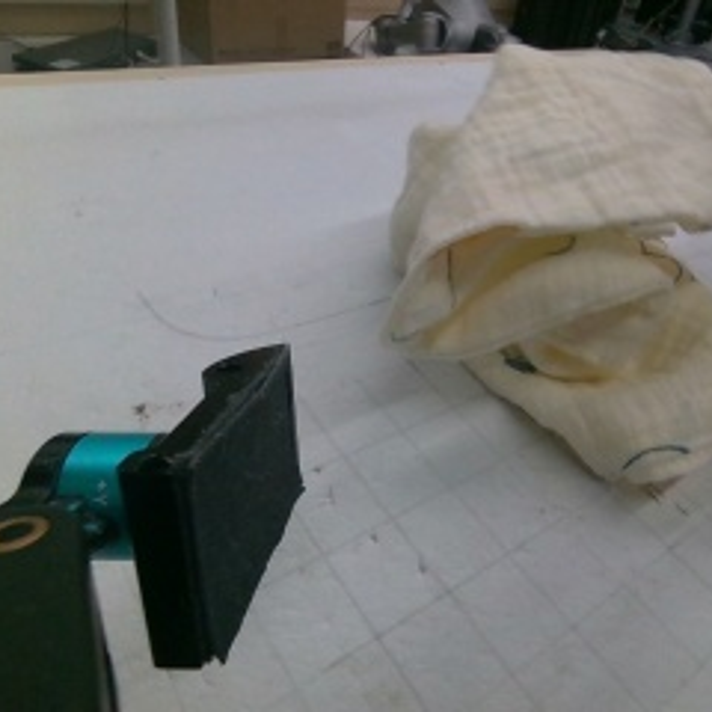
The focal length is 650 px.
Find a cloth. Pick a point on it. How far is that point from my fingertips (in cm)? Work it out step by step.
Where the fingertips would meet: pixel (506, 398), depth ≈ 11.4 cm
Cloth: pixel (591, 155), depth ≈ 17.4 cm
Ahead = object depth - fingertip depth = 17.4 - 11.4 = 6.0 cm
Right of the fingertips ≈ 2.8 cm
Down from the fingertips ≈ -6.2 cm
Distance = √(ahead² + right² + down²) = √(6.0² + 2.8² + (-6.2)²) = 9.1 cm
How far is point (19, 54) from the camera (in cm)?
189.3
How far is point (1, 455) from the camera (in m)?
0.160
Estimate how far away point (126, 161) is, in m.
0.281
